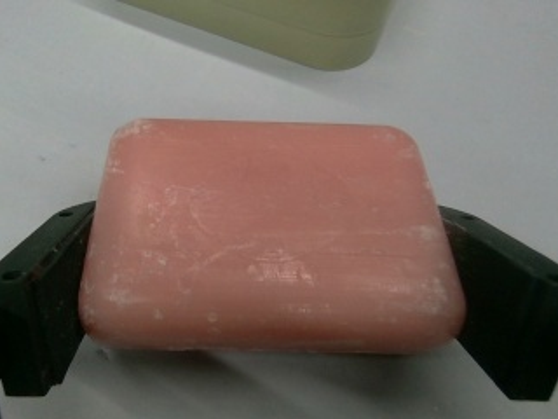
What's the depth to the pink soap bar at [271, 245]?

6.9 centimeters

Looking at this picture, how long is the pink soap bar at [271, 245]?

6.8 centimeters

